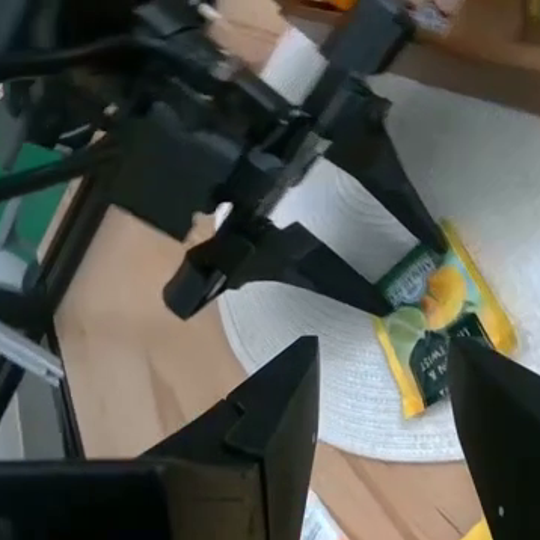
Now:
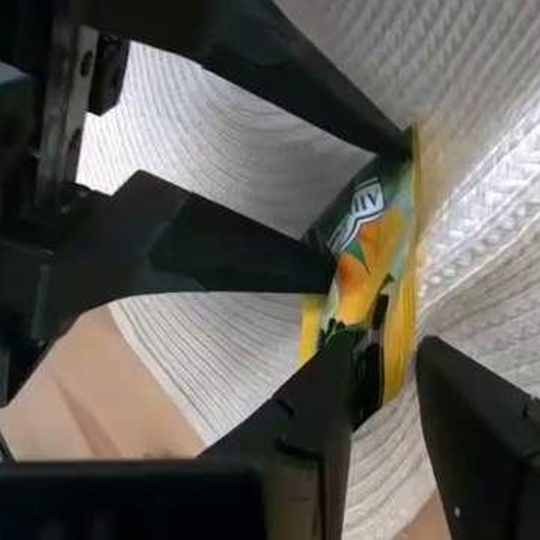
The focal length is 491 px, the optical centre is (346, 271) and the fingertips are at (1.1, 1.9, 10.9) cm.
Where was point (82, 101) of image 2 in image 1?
[292, 180]
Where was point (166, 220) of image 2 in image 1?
[309, 249]
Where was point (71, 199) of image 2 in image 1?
[264, 224]
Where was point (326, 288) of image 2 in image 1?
[386, 313]
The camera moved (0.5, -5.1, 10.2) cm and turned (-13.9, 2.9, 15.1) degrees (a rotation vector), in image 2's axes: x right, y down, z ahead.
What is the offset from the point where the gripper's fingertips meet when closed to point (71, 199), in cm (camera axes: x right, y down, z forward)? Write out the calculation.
In image 1: (264, 224)
Lens distortion: small
Corrected for the turn = (264, 224) rotated by (13.9, -2.9, -15.1) degrees = (207, 127)
Shift in x = 207 - 71 = 136 px
Pixels from centre = 207 - 346 = -139 px
Depth = (focal length * move right - pixels from centre * move ahead) / shift = (491 * 0.5 - (-139) * 10.2) / 136 = (245.5 - (-1417.8)) / 136 = 1663.3 / 136 = 12.2 cm
Right of the camera = (x - centre x) * depth / focal length = (71 - 346) * 12.2 / 491 = -6.8 cm
Down from the camera = (y - centre y) * depth / focal length = (199 - 271) * 12.2 / 491 = -1.8 cm
Offset = (right, down, depth) - fingertips = (-6.8, -1.8, 12.2) - (1.1, 1.9, 10.9) = (-7.9, -3.7, 1.3) cm
Between the fingers? no
